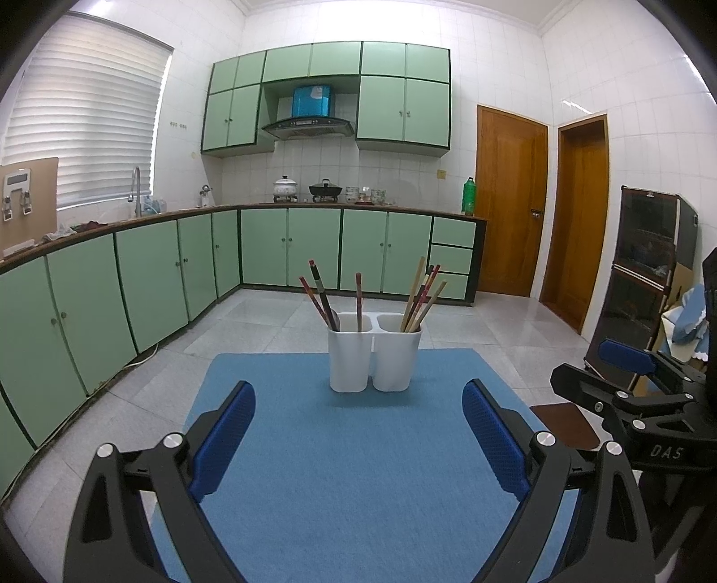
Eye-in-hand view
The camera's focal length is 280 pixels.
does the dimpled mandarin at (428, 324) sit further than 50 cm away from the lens not in view
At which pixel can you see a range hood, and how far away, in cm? (309, 128), 202 cm
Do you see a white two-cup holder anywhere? yes
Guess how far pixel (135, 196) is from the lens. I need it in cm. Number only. 136
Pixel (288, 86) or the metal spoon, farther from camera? metal spoon not visible
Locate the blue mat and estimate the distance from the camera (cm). (359, 471), 30 cm
